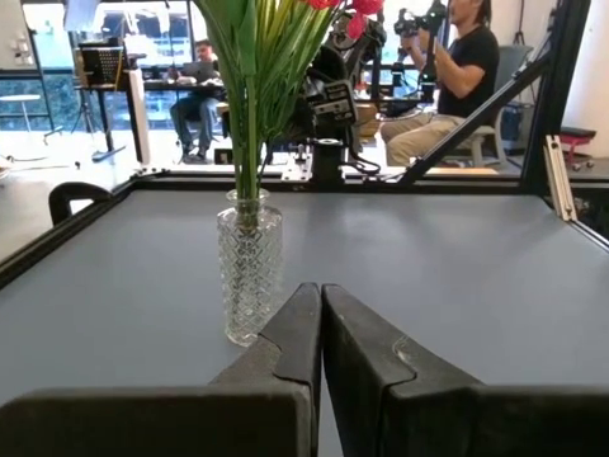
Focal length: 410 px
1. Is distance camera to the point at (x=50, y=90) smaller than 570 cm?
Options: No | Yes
Yes
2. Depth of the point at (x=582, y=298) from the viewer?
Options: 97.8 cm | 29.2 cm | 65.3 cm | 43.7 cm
43.7 cm
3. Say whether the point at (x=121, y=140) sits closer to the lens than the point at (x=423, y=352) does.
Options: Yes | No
No
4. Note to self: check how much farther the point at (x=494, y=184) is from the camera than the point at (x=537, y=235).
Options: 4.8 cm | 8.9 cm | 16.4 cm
16.4 cm
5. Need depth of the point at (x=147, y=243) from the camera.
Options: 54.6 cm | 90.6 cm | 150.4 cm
54.6 cm
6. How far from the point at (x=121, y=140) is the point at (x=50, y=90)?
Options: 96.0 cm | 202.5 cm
96.0 cm
